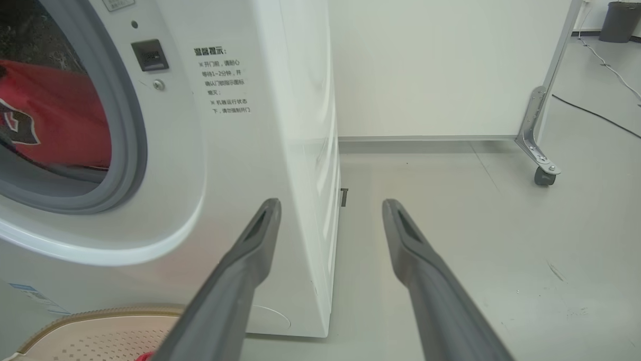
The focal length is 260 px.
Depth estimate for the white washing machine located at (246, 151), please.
0.209 m
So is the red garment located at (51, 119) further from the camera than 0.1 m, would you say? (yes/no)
yes
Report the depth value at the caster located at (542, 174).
0.702 m
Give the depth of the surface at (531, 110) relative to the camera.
0.751 m
